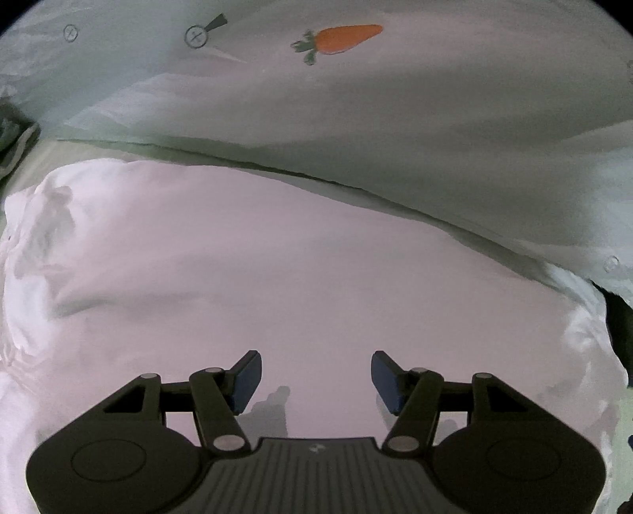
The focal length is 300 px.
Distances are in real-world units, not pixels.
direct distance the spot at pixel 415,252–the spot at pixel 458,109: 0.15 m
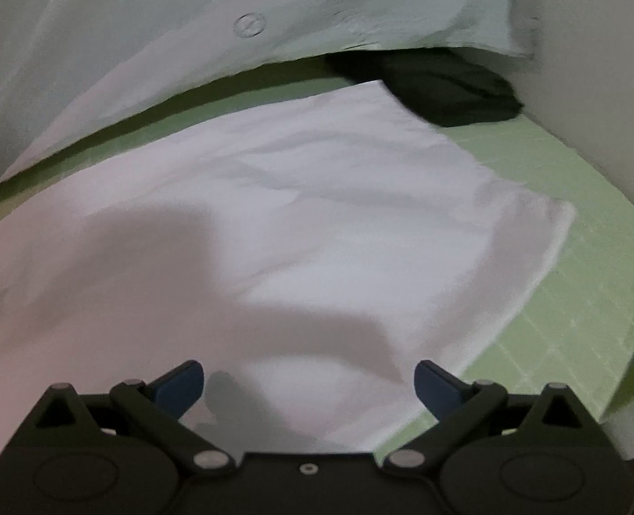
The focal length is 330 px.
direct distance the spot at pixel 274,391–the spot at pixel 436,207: 0.21 m
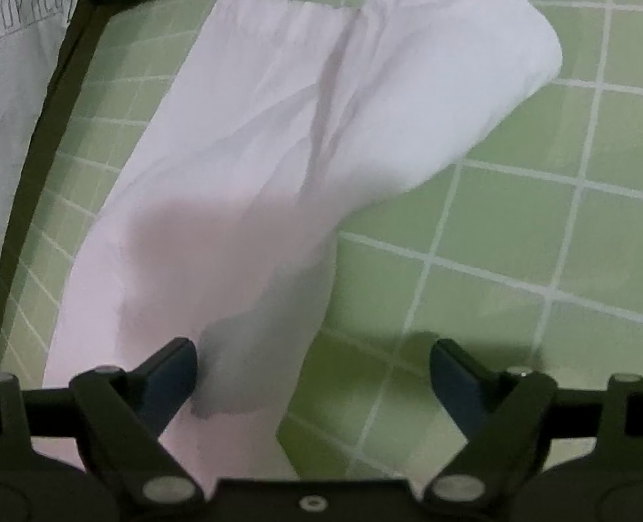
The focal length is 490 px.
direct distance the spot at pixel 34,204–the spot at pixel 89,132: 0.10 m
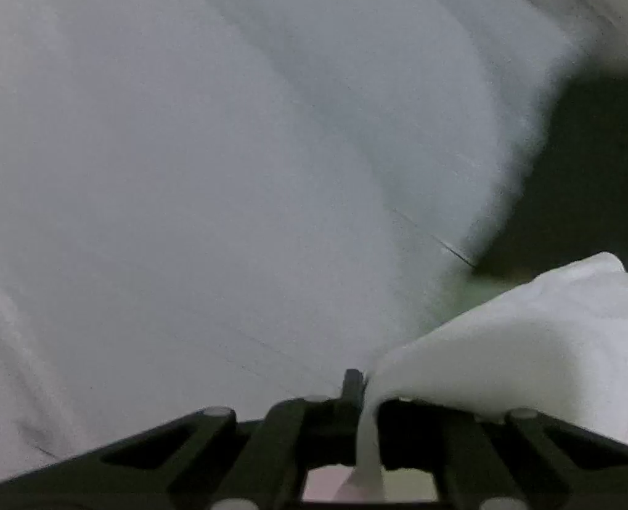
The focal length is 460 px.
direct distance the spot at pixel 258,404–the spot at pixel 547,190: 0.30 m
